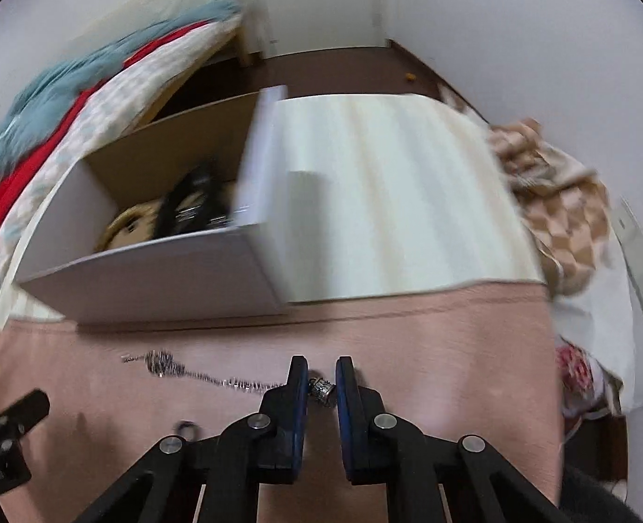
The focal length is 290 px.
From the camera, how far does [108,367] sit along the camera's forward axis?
14.0 centimetres

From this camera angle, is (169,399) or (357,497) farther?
(169,399)

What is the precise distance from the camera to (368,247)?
16.8cm

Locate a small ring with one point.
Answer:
(186,428)

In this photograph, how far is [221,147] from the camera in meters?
0.188

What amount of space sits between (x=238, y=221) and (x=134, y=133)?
158mm

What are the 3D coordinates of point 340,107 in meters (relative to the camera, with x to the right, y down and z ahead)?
(0.019, -0.158, 0.264)

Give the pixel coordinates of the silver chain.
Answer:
[211, 376]

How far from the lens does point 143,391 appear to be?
13.1cm

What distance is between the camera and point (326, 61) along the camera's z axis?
161.3cm

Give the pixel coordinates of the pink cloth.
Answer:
[439,348]

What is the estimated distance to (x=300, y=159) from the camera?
0.730 feet

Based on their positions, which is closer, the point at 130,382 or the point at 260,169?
the point at 260,169

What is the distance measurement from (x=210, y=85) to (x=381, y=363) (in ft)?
6.884

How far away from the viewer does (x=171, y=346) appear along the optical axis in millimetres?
145

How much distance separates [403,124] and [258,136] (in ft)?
0.546

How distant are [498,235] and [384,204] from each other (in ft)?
0.260

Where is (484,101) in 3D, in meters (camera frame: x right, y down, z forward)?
(0.645, -0.665, 0.894)

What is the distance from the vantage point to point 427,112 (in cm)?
23.7

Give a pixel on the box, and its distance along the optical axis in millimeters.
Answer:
(150, 273), 106 millimeters

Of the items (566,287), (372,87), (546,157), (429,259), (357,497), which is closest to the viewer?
(357,497)
